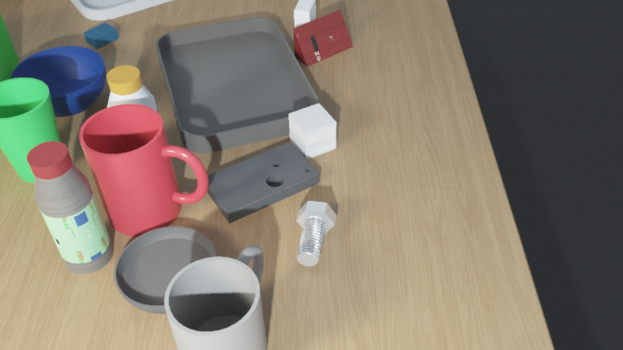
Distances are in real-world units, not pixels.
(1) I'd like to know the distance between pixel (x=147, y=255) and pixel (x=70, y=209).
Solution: around 9.0 cm
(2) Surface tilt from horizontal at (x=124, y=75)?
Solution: around 0 degrees
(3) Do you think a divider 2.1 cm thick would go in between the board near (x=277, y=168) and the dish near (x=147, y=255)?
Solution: yep
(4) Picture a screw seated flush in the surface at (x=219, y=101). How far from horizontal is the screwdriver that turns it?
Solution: around 90 degrees
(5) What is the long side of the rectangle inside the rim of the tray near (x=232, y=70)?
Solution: around 21.2 cm
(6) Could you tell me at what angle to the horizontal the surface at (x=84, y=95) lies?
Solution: around 80 degrees
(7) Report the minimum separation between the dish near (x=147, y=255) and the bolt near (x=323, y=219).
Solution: around 6.9 cm
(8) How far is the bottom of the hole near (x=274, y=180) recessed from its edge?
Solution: around 1.2 cm
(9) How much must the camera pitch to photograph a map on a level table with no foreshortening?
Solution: around 46 degrees
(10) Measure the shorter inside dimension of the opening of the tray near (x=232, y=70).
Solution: around 15.0 cm
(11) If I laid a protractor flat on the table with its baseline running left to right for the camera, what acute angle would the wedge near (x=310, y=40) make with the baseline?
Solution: around 37 degrees
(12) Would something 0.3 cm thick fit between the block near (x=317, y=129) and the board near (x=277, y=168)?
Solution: yep
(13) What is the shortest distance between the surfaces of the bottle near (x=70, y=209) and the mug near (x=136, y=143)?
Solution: around 1.2 cm
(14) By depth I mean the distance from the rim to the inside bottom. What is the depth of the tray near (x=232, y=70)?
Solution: around 2.0 cm
